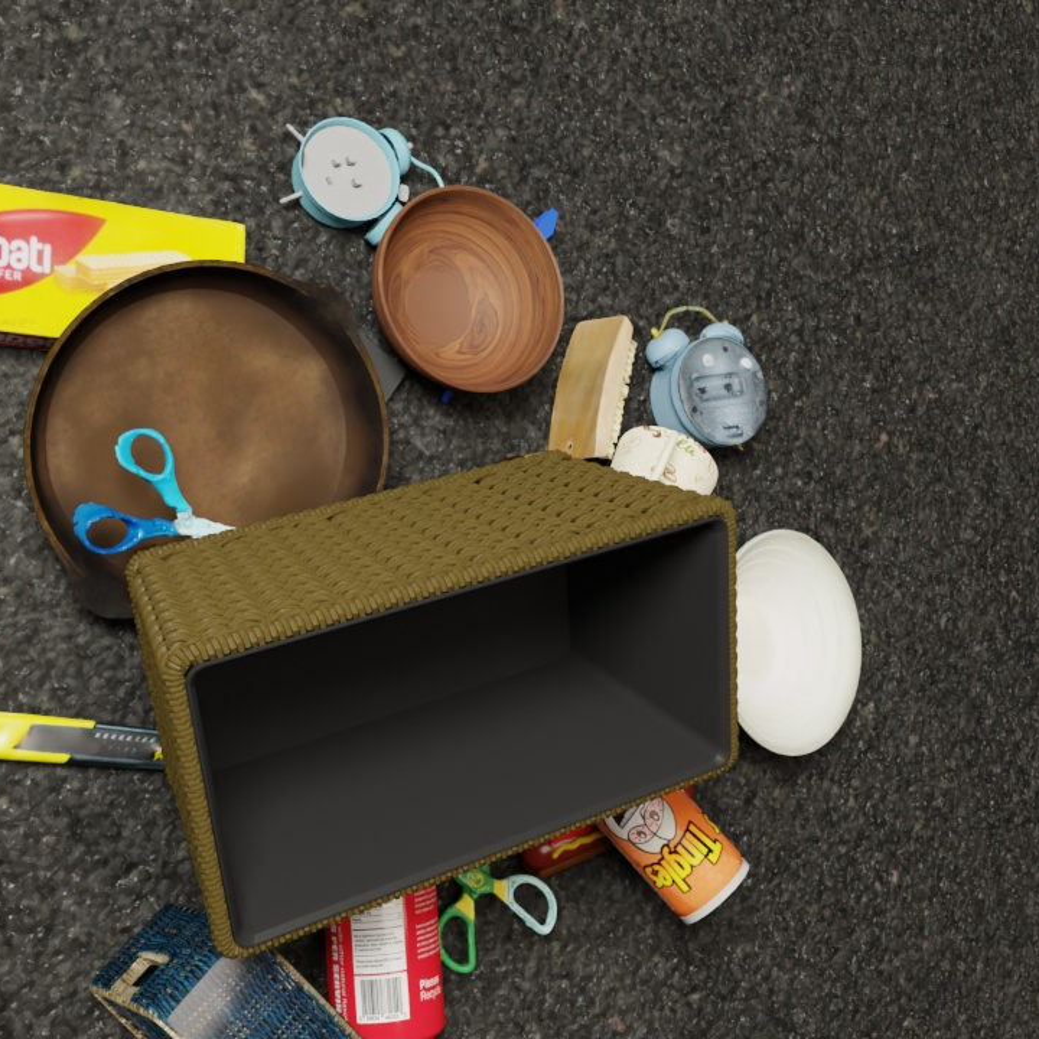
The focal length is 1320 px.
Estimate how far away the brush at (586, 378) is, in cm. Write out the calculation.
Edges: (606, 317), (578, 457)
Real size across the view ≈ 11.0 cm
Size in the image = √((606 − 578)² + (457 − 317)²) = 143 px
Distance from the camera = focal length × real size / size in the image = 1320 × 11.0 / 143 = 101.5 cm
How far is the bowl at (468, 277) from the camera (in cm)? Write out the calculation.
Edges: (467, 185), (467, 392)
Real size across the view ≈ 14.8 cm
Size in the image = 392 − 185 = 207 px
Distance from the camera = focal length × real size / size in the image = 1320 × 14.8 / 207 = 94.4 cm
